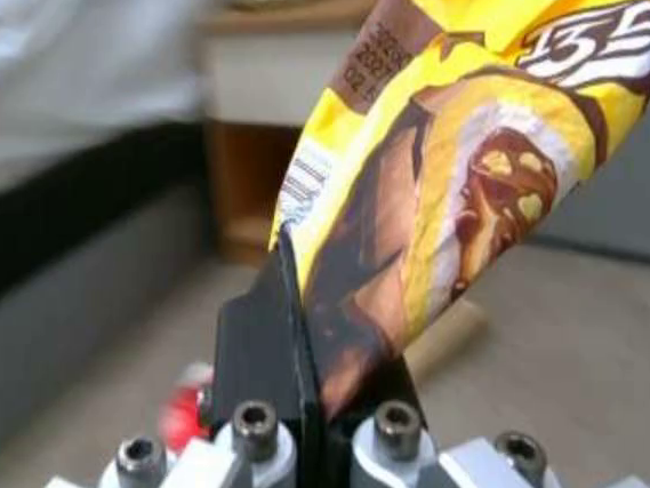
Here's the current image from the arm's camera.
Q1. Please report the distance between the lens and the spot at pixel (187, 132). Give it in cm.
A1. 126.1 cm.

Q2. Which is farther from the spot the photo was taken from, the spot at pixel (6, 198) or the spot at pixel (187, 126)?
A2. The spot at pixel (187, 126).

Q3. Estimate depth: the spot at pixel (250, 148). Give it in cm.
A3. 135.4 cm.

